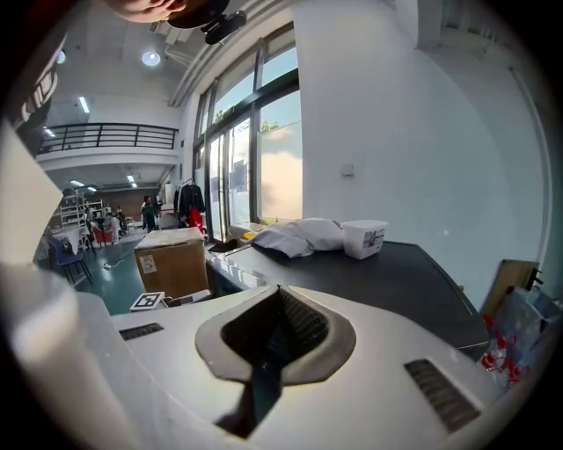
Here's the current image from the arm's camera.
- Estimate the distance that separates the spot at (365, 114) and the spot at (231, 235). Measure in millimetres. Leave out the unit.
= 1725
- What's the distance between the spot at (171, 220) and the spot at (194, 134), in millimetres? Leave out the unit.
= 2592
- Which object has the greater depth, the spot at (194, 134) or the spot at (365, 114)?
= spot at (194, 134)
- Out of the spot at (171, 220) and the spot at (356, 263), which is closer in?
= spot at (356, 263)
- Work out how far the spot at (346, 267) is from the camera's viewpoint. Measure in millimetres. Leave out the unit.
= 281
